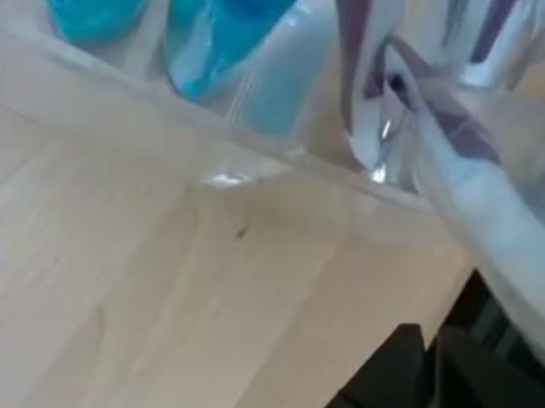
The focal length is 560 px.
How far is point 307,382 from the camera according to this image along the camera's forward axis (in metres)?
0.170

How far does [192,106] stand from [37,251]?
0.179 feet

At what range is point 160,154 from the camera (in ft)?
0.524

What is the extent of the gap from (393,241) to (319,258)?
0.027m

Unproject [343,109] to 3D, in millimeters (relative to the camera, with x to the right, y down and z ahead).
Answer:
(22, -28, 172)

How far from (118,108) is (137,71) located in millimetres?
11

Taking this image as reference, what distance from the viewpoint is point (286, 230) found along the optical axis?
0.169 m

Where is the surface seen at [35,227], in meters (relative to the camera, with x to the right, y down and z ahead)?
(-0.058, 0.006, 0.151)

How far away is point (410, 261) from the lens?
18.2 cm

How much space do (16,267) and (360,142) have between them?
9.9 cm

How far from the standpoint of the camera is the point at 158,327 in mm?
158

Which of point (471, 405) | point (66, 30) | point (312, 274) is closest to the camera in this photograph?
point (471, 405)

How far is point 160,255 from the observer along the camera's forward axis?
0.522 ft

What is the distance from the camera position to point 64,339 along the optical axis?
152 mm

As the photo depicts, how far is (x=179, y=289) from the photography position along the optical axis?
0.160 metres

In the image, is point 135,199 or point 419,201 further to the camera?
point 419,201

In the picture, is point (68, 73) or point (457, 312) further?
point (457, 312)

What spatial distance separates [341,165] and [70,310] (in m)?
0.086

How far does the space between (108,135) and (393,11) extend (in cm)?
9.1

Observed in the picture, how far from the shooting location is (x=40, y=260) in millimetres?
151

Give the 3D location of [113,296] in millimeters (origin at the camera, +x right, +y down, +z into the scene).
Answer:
(-41, 25, 155)

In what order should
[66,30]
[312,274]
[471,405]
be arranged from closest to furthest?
[471,405] < [66,30] < [312,274]
